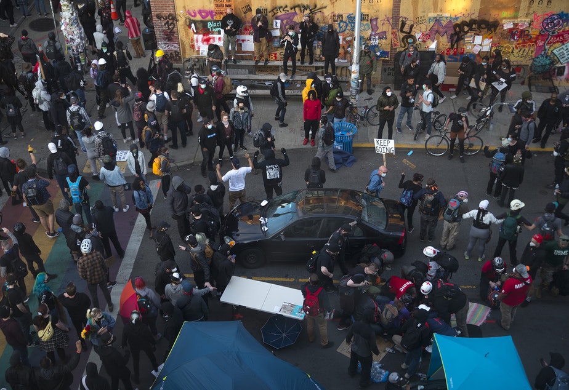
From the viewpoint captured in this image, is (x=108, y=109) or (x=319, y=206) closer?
(x=319, y=206)

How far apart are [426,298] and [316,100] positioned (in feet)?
23.8

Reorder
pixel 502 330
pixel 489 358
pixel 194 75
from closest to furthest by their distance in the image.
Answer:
pixel 489 358 < pixel 502 330 < pixel 194 75

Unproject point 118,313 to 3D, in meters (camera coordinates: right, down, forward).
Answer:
(-3.36, 2.40, 10.83)

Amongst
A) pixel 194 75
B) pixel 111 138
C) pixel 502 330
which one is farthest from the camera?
pixel 194 75

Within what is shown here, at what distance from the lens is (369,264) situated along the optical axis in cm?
1014

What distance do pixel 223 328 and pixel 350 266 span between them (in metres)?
4.03

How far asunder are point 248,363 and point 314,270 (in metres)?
3.08

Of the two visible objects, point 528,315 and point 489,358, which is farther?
point 528,315

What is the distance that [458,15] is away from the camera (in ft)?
58.0

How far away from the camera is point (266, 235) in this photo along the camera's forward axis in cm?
1120

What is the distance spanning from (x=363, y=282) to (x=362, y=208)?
2.34 m

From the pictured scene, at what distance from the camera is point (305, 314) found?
386 inches

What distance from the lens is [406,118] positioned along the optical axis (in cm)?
1716

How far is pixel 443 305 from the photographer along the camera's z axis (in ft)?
30.2

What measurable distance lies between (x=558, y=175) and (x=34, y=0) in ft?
72.2

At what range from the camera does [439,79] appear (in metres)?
17.3

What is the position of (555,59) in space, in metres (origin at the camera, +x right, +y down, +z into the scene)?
(9.18, -4.58, 18.09)

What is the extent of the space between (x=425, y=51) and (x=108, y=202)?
1152cm

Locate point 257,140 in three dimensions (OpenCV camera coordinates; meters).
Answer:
(-0.67, -1.37, 13.42)

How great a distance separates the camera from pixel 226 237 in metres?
11.0

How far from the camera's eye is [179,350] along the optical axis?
26.7ft

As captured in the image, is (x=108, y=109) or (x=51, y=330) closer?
(x=51, y=330)
